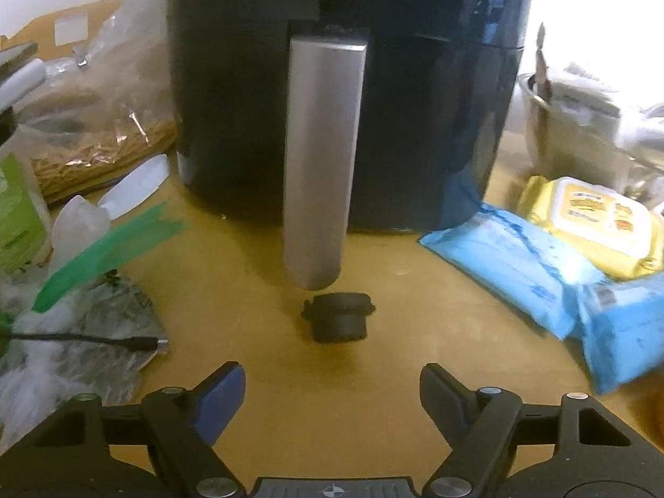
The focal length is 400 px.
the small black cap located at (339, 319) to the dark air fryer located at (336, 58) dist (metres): 0.13
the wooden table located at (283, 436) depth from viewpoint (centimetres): 18
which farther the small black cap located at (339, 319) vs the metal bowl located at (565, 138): metal bowl
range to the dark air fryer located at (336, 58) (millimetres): 144
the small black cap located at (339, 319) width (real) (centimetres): 3
